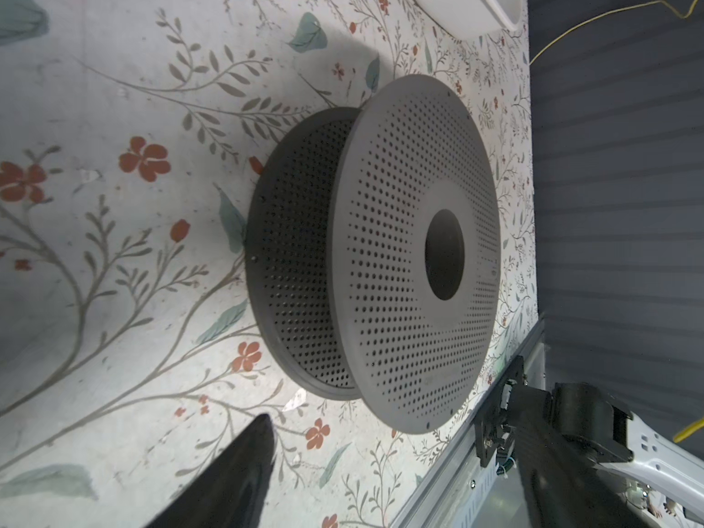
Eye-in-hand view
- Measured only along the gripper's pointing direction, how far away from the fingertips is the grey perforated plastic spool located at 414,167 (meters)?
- Something like 0.105 m.
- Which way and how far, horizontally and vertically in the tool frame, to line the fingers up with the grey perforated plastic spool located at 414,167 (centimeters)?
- The gripper should go 1.2 cm right and 5.3 cm up.
